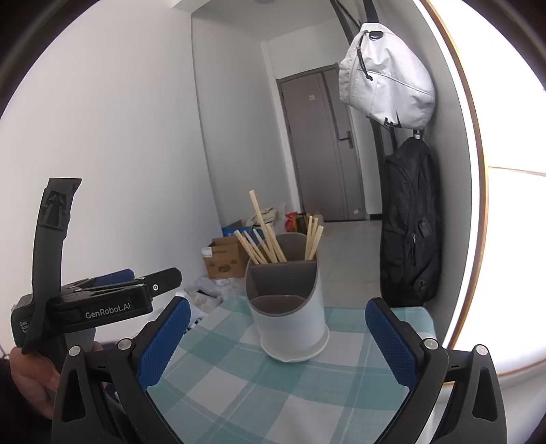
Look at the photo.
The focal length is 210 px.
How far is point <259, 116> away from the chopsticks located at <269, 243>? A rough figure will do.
7 feet

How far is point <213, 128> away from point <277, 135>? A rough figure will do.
4 feet

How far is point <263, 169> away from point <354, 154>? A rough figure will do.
4 feet

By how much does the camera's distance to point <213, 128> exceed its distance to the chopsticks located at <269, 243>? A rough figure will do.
4 feet

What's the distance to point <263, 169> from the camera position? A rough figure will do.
7 feet

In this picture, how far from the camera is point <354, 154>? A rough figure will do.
7 feet

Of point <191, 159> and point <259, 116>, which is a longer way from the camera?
point <259, 116>

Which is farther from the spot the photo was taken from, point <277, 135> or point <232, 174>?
point <277, 135>

